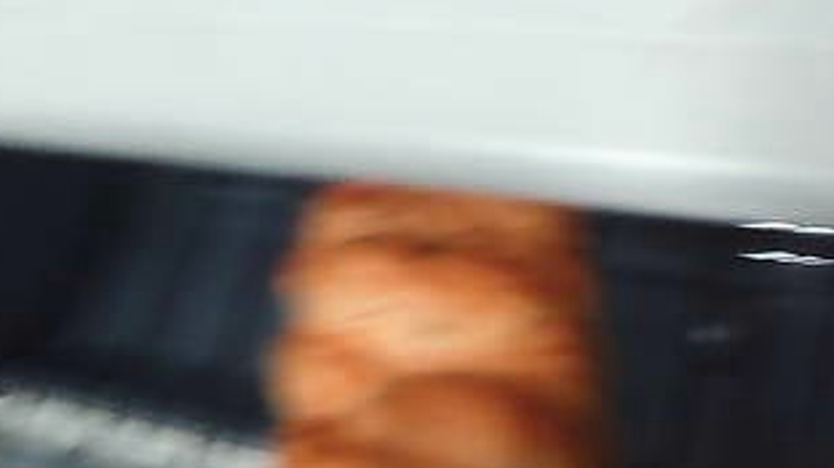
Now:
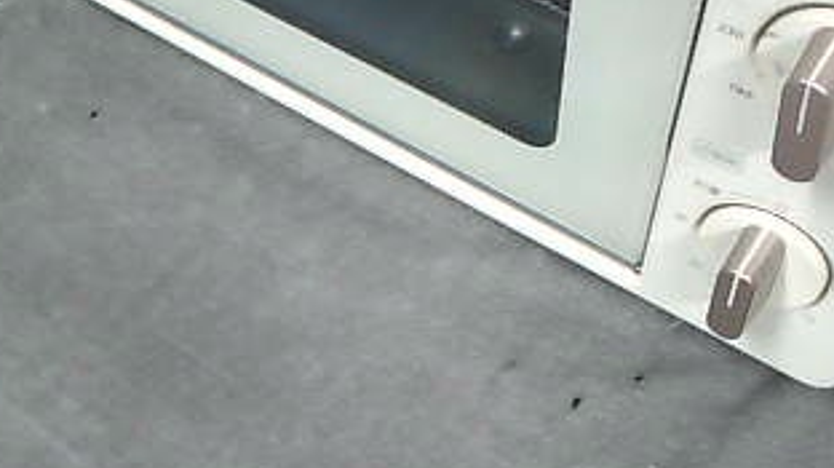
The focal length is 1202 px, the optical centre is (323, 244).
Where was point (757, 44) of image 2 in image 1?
out of view
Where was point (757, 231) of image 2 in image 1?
out of view
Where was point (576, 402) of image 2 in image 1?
out of view
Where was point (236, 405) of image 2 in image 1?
out of view
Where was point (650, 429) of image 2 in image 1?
out of view
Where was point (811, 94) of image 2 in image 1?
out of view
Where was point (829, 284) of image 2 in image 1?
out of view
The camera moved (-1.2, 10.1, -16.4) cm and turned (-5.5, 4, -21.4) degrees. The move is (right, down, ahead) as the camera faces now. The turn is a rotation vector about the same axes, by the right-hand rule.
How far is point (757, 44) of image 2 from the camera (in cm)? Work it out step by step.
Same point in image 1: out of view, so can't triangulate
Depth ≈ 27.1 cm
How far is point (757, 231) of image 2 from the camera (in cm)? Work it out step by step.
Same point in image 1: out of view, so can't triangulate
Depth ≈ 31.4 cm
